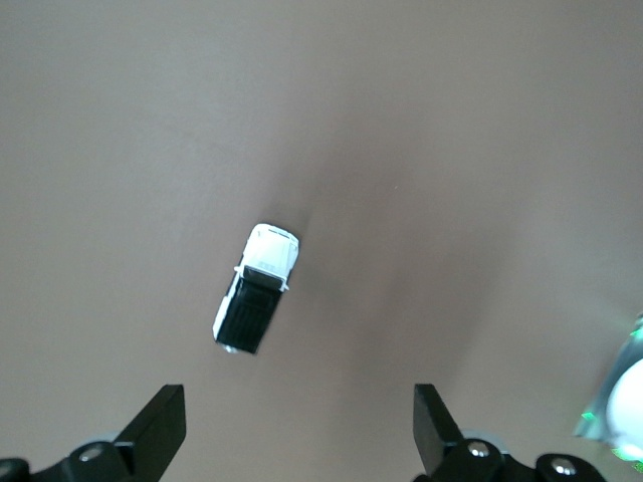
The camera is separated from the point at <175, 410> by 14.3 centimeters.
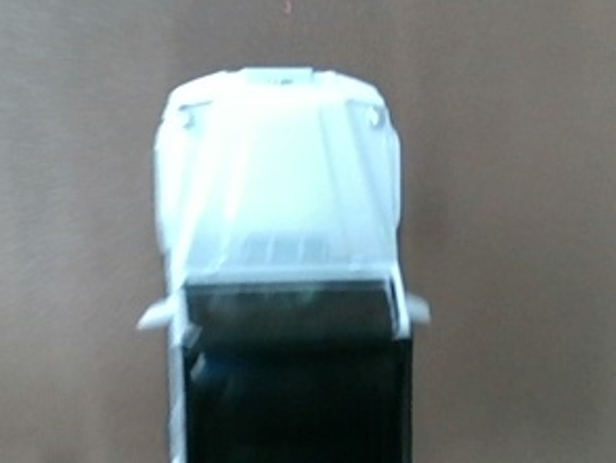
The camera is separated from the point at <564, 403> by 20.2 centimeters.
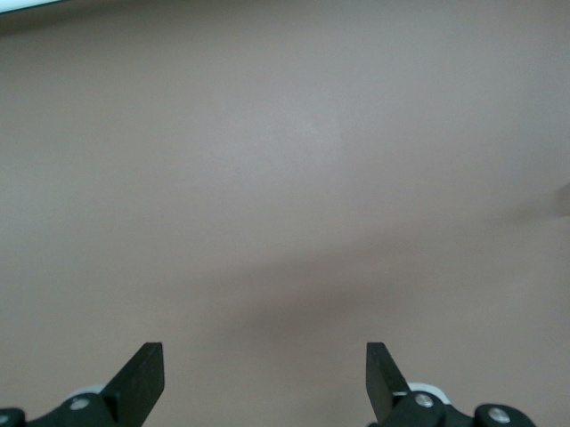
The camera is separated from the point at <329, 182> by 57.4 centimeters.
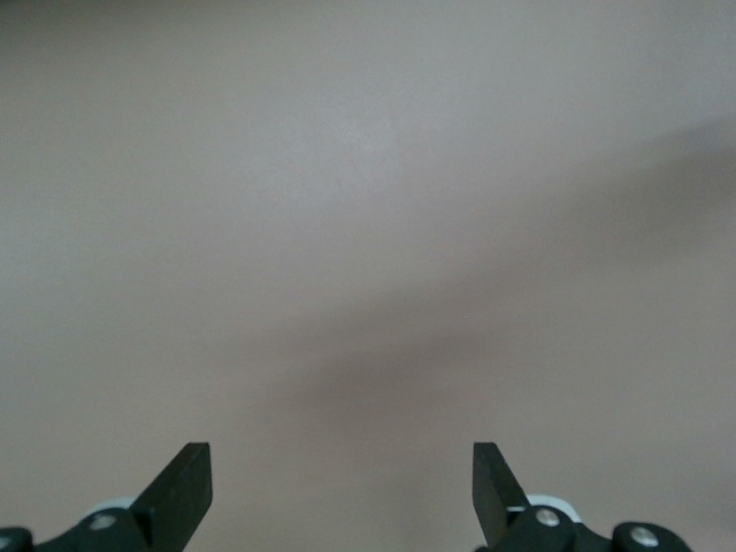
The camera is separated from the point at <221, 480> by 60.9 centimeters.
